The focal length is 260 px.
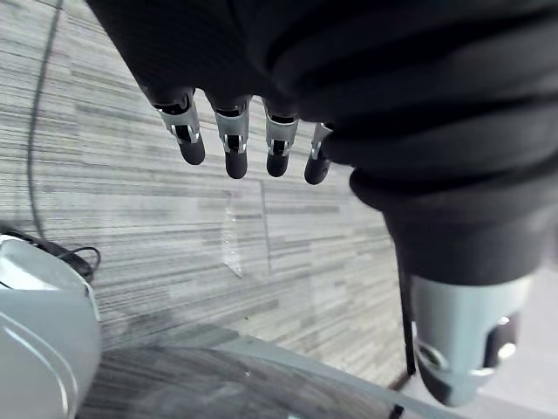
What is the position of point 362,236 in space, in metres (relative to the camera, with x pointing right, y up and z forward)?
(0.330, -0.085, 1.130)

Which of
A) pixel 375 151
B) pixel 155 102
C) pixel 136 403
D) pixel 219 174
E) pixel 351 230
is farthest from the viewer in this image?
pixel 351 230

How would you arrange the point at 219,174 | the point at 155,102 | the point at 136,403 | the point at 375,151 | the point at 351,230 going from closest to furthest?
the point at 375,151, the point at 155,102, the point at 136,403, the point at 219,174, the point at 351,230

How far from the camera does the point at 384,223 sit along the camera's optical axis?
4.158 ft

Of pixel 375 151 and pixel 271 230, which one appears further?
pixel 271 230

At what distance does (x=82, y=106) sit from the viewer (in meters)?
0.518

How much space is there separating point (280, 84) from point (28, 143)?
0.607 meters

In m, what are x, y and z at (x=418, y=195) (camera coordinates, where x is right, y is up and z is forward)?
(0.033, 0.005, 0.065)

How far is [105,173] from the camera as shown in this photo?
0.535 meters

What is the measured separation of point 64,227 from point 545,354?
73.39 inches

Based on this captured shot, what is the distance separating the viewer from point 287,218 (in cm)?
84.9

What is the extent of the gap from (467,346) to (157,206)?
620 millimetres

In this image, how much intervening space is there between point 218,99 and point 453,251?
0.096 meters

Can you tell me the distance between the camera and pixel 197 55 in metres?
0.076

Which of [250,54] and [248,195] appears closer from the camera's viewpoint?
[250,54]

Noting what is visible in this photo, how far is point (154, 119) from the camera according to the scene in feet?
1.987

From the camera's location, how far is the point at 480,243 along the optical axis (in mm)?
63

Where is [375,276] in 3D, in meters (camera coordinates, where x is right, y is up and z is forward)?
(0.401, -0.262, 1.172)

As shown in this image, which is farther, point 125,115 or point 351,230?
point 351,230

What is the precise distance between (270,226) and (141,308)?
392mm

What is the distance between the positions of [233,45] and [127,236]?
581 mm

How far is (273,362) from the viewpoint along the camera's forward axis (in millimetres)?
543

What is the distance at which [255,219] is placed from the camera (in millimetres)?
768
